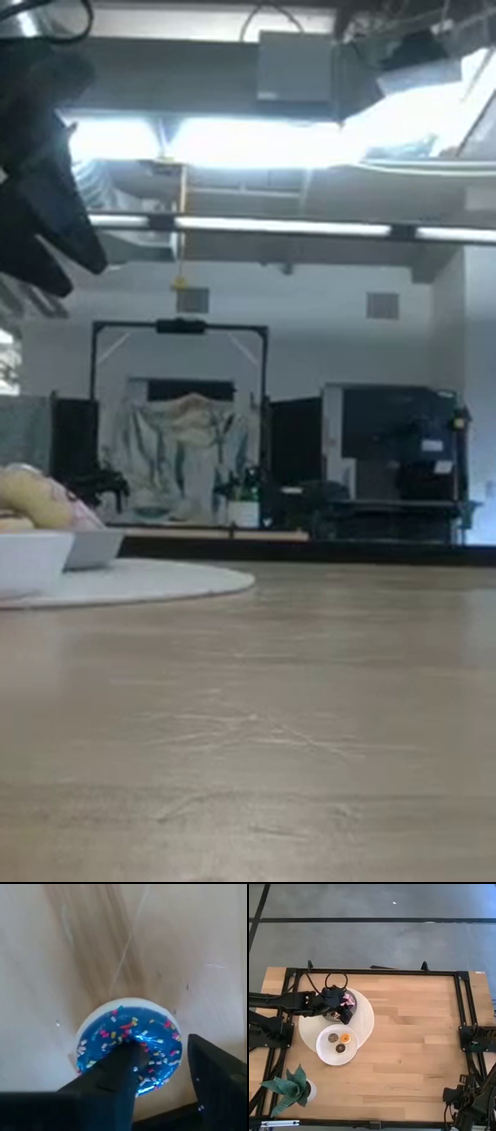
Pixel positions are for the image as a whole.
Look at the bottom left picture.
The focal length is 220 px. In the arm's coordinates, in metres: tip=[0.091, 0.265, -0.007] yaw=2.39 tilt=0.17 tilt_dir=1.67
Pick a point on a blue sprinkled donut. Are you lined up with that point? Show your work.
Blue sprinkled donut: pixel (154, 1032)
Going straight down, the gripper lands at: (163, 1031)
Offset right in the picture ~ -0.008 m
Offset up in the picture ~ 0.008 m
Picture right, in the arm's axes = (cos(yaw), sin(yaw)) = (cos(2.39), sin(2.39)) = (-0.731, 0.683)
Picture up, in the arm's axes = (-sin(yaw), cos(yaw)) = (-0.683, -0.731)
Move = offset right * picture right + offset up * picture up = -0.008 * (-0.731, 0.683) + 0.008 * (-0.683, -0.731) = (0.000, -0.011) m
New position = tip + move = (0.091, 0.265) + (0.000, -0.011) = (0.091, 0.254) m
Length of the move = sqrt(0.000**2 + (-0.011)**2) = 0.011 m
Lined up (within 0.02 m)? 0.011 < 0.02, so yes
